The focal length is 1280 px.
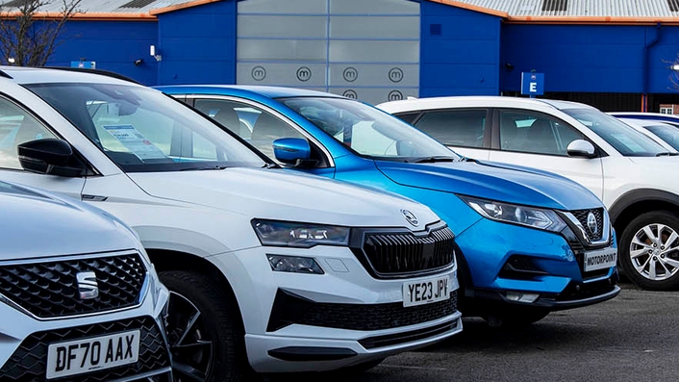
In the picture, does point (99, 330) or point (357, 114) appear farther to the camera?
point (357, 114)

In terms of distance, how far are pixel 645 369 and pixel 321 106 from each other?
2800 mm

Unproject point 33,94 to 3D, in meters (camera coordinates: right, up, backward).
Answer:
(-1.51, 0.47, -6.38)

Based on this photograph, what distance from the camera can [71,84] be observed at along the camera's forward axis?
22.1ft

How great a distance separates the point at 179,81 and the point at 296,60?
446 cm

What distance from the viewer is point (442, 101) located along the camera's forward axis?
37.3 ft

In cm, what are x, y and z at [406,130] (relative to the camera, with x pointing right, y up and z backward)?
(47, 43, -902)

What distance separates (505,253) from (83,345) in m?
3.92

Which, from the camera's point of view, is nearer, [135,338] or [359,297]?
[135,338]

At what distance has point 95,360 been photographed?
4.37m

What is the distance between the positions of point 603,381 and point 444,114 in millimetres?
4617

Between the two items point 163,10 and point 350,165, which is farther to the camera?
point 163,10

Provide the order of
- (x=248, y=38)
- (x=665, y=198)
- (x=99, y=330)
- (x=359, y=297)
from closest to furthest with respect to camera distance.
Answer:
(x=99, y=330) < (x=359, y=297) < (x=665, y=198) < (x=248, y=38)

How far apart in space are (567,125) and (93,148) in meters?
5.95

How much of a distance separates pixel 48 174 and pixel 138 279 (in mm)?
1706

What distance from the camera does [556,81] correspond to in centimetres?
4773

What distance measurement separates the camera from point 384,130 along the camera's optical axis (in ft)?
28.8

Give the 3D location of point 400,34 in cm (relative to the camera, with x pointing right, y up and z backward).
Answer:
(216, 552, -4527)

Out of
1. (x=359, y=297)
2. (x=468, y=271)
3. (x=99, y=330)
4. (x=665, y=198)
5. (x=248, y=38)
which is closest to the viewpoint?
(x=99, y=330)

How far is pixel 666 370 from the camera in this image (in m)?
7.22

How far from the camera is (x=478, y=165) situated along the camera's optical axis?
8.79m

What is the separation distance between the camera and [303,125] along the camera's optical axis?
26.6ft

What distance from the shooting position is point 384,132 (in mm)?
8740
